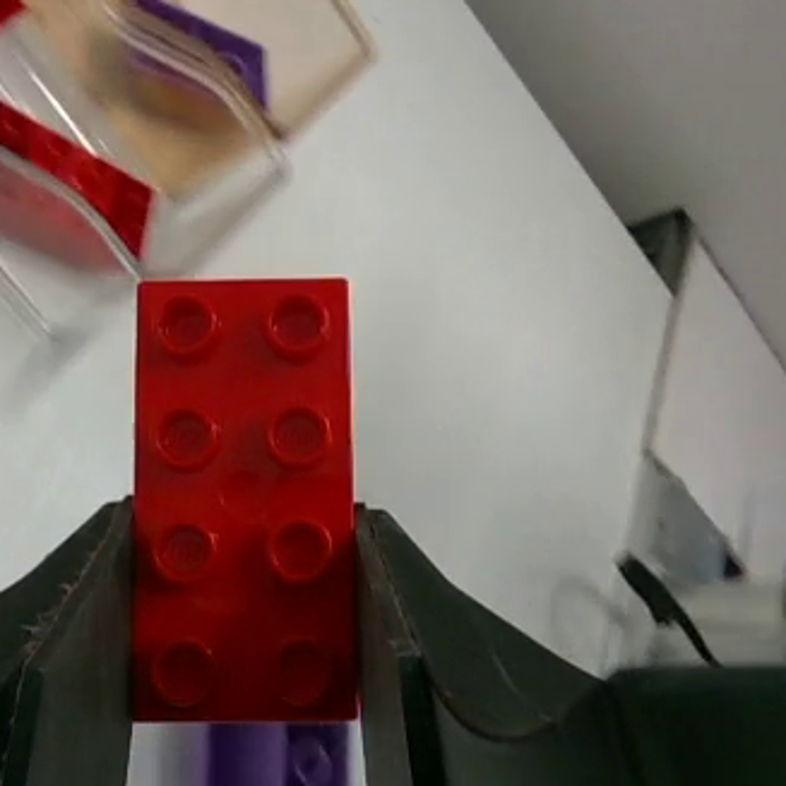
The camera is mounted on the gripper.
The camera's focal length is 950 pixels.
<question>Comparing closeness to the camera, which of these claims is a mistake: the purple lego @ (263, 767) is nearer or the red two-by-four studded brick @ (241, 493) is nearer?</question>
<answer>The purple lego is nearer</answer>
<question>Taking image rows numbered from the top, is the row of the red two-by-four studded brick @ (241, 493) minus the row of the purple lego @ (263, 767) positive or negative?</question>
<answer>Negative</answer>
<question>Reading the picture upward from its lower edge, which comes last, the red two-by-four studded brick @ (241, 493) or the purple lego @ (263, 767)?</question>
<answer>The red two-by-four studded brick</answer>
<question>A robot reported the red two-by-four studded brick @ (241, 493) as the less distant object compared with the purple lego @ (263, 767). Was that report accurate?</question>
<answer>Yes</answer>
